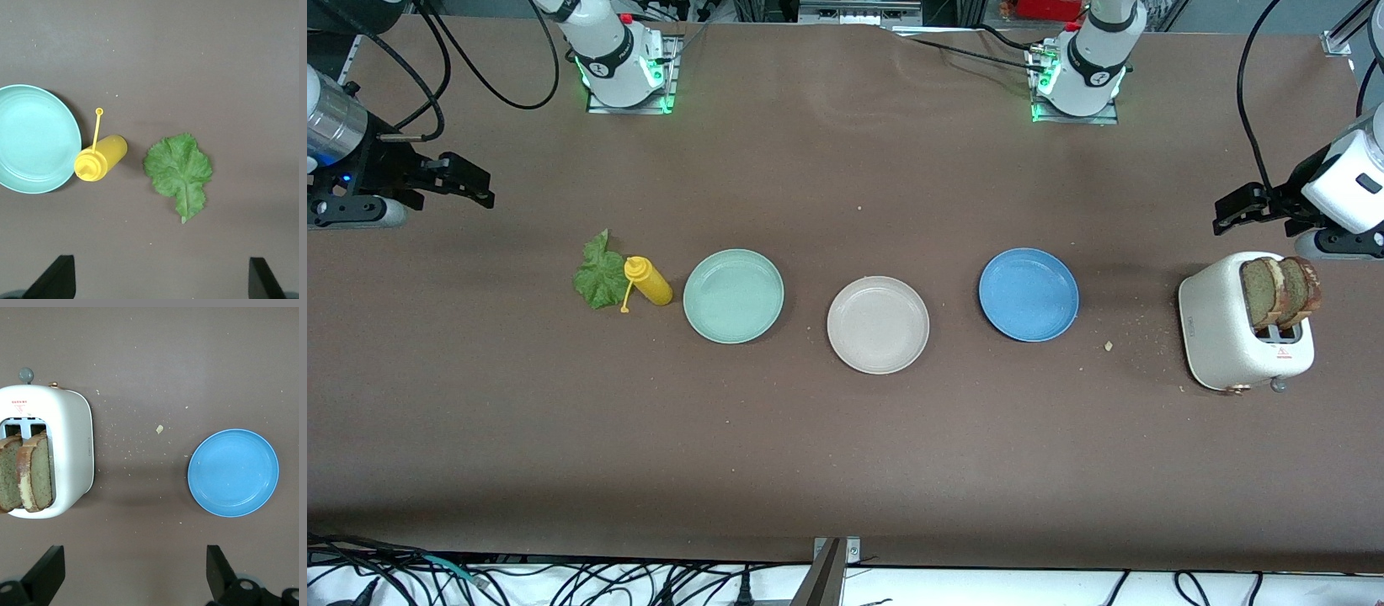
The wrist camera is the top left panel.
To get my fingers lined up with the yellow squeeze bottle seen at (100, 157), which way and how far do I move sideways?
left by 10.4 centimetres

Give the horizontal offset in the image from the fingertips to the green lettuce leaf seen at (181, 168).
right by 0.8 centimetres

Please estimate how far the green lettuce leaf seen at (181, 168) lies ahead of the gripper tips along its pointing axis.
38.5 centimetres

